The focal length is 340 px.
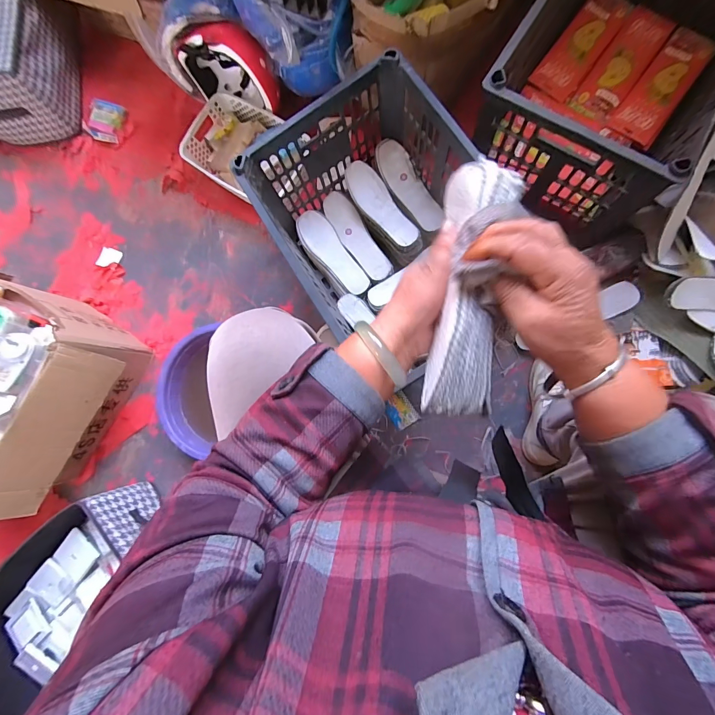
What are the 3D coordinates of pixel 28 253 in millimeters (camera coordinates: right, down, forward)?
(-918, -290, 955)

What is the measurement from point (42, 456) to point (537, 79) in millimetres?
1280

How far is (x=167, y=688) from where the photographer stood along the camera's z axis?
13.2 cm

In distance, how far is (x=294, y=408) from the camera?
0.981 feet

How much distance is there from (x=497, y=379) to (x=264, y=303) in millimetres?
586

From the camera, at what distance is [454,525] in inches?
9.39

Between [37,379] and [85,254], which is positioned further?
[85,254]

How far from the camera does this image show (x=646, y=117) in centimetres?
70.7

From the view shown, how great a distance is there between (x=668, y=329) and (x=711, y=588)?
0.551 meters

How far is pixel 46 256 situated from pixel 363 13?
0.997 m

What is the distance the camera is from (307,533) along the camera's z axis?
234 millimetres

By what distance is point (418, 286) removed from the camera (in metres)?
0.306

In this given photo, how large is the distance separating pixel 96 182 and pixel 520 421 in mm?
1264

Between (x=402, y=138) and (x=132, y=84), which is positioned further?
(x=132, y=84)

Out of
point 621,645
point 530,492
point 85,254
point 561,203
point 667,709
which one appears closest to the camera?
point 667,709

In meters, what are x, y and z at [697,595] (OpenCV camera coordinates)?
(0.236, 0.165, 0.237)

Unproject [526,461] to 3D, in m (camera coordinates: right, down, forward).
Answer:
(0.360, 0.222, 0.732)

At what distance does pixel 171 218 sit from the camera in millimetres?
907

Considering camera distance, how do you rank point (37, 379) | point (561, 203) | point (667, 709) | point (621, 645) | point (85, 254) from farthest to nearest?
point (85, 254), point (561, 203), point (37, 379), point (621, 645), point (667, 709)

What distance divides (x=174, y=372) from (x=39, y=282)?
55.2cm

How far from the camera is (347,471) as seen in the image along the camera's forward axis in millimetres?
386

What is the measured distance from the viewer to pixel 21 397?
608 mm

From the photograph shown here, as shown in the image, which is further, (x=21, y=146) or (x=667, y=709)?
(x=21, y=146)
